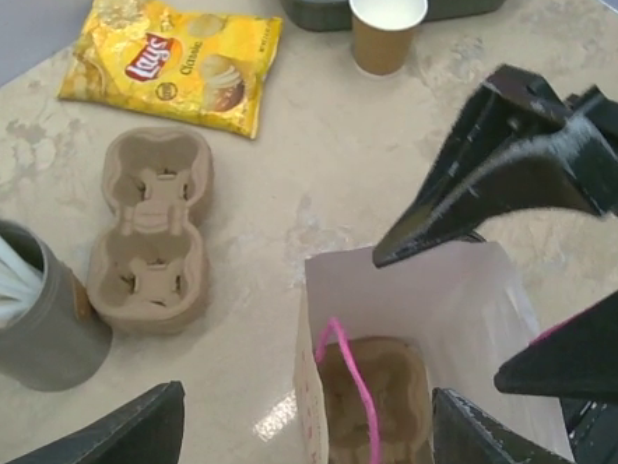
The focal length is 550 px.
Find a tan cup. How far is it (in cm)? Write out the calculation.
Location: (387, 4)
Edges: (353, 25), (418, 25)
Size in pixels = 418 − 353 = 65 px
True size ≈ 7.4 cm
Distance = focal length × true size / size in pixels = 550 × 7.4 / 65 = 62.6 cm
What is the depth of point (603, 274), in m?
0.612
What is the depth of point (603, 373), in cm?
20.9
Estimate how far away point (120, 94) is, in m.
0.630
